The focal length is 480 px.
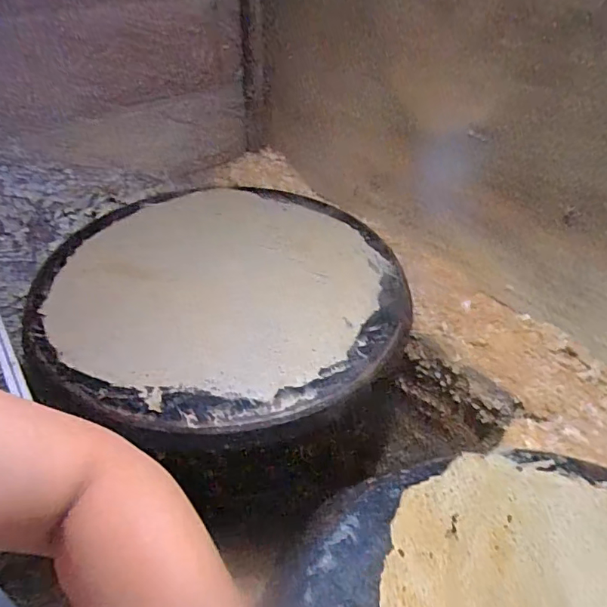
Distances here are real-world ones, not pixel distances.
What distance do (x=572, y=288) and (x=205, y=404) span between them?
0.652 m

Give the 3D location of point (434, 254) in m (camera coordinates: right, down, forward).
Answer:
(0.273, -0.101, 1.004)

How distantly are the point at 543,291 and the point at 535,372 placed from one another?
157 mm

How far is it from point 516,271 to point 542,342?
0.140 m

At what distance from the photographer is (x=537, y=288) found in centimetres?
88.5

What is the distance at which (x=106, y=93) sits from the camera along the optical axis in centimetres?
94.0

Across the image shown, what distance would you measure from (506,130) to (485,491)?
60.7 cm

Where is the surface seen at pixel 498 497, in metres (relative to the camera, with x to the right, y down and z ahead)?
(0.209, 0.207, 0.516)

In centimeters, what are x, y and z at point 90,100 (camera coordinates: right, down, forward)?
(-41.7, -39.6, 94.2)

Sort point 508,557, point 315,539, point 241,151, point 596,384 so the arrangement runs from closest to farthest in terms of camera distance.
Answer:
point 508,557 → point 315,539 → point 596,384 → point 241,151

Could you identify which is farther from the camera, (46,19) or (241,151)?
(241,151)

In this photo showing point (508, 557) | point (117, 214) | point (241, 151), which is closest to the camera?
point (508, 557)

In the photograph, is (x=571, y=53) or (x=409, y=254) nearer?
(x=571, y=53)

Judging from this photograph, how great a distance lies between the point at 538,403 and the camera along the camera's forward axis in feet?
2.562

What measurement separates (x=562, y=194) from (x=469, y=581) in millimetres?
642

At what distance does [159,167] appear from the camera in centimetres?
114.3

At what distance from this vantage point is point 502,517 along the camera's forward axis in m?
0.498

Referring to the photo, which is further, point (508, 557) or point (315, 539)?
point (315, 539)

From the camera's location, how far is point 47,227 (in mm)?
1057

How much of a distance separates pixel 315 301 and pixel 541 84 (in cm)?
48.1

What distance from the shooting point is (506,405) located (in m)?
0.820

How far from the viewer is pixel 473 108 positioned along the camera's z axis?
0.846 meters

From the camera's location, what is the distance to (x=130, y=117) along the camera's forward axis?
3.343 feet
